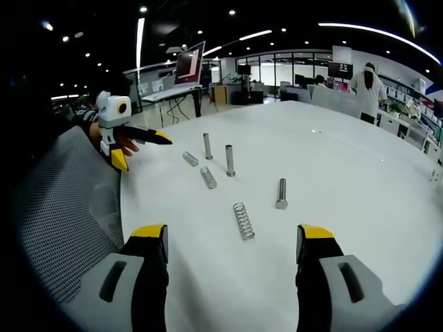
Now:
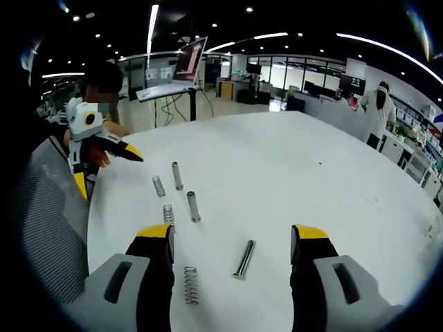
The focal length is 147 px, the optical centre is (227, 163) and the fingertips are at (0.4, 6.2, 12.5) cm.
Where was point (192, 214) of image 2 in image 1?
[227, 168]
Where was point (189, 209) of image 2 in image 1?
[224, 166]
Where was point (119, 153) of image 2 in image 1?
[149, 139]
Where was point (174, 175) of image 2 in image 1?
[205, 146]
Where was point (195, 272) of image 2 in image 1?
[243, 208]
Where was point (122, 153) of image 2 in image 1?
[151, 139]
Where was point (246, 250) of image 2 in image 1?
[280, 185]
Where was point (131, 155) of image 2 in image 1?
[161, 140]
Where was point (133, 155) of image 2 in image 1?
[162, 140]
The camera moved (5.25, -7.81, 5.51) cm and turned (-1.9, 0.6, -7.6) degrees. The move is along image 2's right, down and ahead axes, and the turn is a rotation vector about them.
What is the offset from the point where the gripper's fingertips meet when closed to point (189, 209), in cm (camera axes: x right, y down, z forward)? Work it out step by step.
Match in image 1: (224, 166)
Lens distortion: small
With the camera's turn undone = (224, 166) rotated by (1.9, -0.6, 7.6) degrees = (222, 161)
Disparity in y = 161 − 209 = -48 px
Pixels from centre = 161 − 163 = -2 px
Depth = (focal length × move down − pixels from centre × move ahead) ÷ disparity = (147 × (-7.81) − (-2) × 5.51) ÷ (-48) = (-1148.07 − (-11.02)) ÷ (-48) = -1137.05 ÷ (-48) = 23.7 cm
Right of the camera ≈ -6.5 cm
Down from the camera ≈ 7.9 cm
From the fingertips = (right, down, depth) − fingertips = (-6.5, 7.9, 23.7) − (0.4, 6.2, 12.5) = (-6.9, 1.7, 11.2) cm
Between the fingers? no
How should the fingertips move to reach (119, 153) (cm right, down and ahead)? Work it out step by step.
Match in image 1: (149, 139)
Lens distortion: too large to triangulate
Depth ≈ 24.2 cm
Right of the camera ≈ -22.1 cm
Down from the camera ≈ -2.2 cm
From the fingertips = (right, down, depth) − fingertips = (-22.1, -2.2, 24.2) − (0.4, 6.2, 12.5) = (-22.5, -8.4, 11.7) cm
Between the fingers? no
